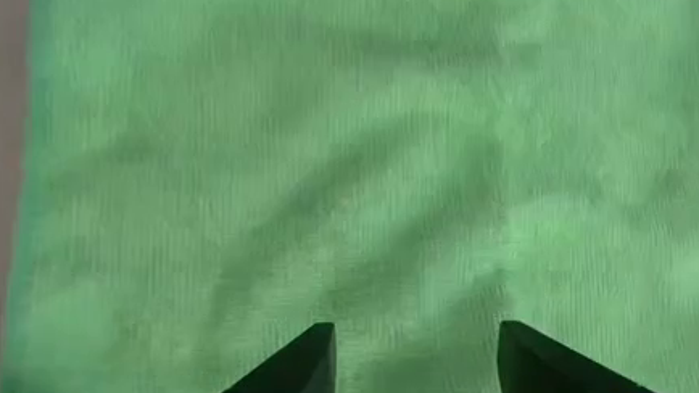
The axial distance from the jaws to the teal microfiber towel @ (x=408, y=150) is 8.5 cm.
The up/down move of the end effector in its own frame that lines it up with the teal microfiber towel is 2.6 cm up.
